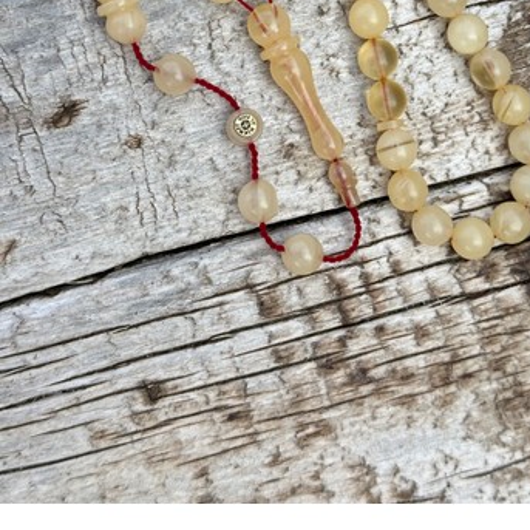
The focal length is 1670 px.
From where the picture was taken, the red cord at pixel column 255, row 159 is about 39.8 centimeters away.
